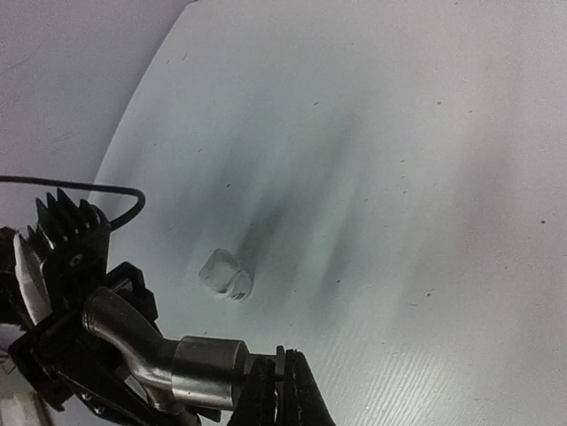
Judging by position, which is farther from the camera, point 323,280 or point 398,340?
point 323,280

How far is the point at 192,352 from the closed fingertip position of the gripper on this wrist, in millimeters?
42

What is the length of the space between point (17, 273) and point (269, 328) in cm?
23.4

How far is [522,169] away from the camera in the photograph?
0.665ft

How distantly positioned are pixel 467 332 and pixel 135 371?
0.769ft

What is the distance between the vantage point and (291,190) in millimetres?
324

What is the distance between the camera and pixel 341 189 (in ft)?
0.959

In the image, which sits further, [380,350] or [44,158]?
[44,158]

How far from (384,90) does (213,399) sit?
310 millimetres

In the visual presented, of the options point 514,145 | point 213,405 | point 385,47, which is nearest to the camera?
point 213,405

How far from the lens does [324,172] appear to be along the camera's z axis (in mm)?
307

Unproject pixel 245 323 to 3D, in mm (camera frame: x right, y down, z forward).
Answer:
(-33, 117, 312)

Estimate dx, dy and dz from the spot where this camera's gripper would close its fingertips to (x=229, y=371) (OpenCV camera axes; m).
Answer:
(-0.020, 0.009, 0.011)

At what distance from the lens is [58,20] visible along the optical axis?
0.438 metres

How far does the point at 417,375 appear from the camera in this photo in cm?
21.1

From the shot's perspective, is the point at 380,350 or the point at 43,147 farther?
the point at 43,147

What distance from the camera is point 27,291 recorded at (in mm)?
149

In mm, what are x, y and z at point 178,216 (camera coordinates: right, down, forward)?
(-138, 4, 412)

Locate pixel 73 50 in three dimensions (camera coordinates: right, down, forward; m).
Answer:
(-0.437, -0.351, 0.491)

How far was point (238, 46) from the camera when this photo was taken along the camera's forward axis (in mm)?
450

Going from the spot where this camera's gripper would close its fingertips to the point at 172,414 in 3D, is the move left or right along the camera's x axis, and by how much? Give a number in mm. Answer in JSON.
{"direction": "left", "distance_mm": 54}

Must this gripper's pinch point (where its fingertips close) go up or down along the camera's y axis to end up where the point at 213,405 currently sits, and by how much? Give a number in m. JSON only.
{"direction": "down", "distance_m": 0.026}

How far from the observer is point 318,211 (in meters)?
0.300

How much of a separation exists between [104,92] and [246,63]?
388 mm

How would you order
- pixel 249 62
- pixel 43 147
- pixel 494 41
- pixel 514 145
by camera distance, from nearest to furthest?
pixel 514 145, pixel 494 41, pixel 249 62, pixel 43 147

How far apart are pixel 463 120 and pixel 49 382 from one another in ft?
1.240

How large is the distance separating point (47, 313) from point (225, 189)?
259 mm
